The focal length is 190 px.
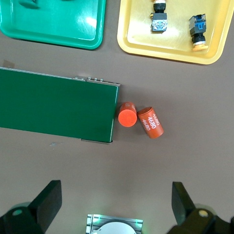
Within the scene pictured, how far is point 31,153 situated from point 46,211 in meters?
0.53

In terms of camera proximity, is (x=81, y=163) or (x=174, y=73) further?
(x=81, y=163)

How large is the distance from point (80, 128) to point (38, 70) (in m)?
0.20

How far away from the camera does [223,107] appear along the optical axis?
1.697 ft

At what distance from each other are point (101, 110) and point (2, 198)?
1.639 ft

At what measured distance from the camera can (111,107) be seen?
476mm

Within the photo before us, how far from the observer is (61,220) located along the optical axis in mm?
686

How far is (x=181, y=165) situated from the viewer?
58.4 centimetres

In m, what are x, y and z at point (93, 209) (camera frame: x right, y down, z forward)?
(-0.082, 0.322, 0.660)

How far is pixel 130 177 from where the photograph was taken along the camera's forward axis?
2.001 ft

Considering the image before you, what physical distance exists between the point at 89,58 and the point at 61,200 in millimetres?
419

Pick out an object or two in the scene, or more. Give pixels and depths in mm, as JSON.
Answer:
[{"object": "yellow tray", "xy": [134, 49], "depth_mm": 467}]

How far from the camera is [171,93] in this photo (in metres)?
0.52

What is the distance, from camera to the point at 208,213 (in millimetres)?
100

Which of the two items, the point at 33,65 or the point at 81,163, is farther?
the point at 81,163

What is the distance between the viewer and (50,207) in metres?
0.13

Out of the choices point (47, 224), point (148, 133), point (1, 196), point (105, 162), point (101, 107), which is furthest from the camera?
point (1, 196)

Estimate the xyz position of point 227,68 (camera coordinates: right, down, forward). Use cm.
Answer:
(29.9, -13.2, 48.5)
